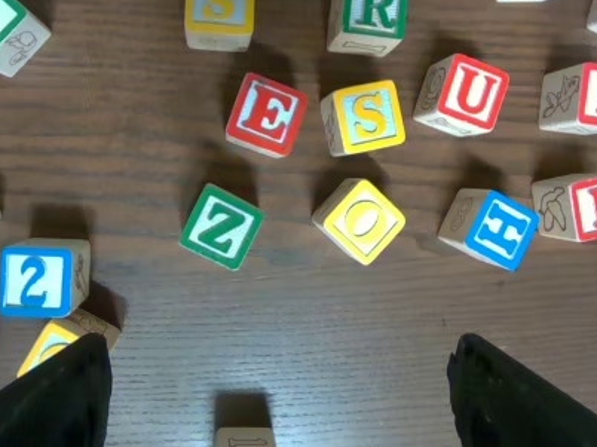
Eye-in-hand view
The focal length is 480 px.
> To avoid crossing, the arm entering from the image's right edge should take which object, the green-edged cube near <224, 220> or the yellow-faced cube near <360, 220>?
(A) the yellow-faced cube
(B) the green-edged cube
(A)
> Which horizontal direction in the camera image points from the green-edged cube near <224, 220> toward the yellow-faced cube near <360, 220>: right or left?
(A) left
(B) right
(B)
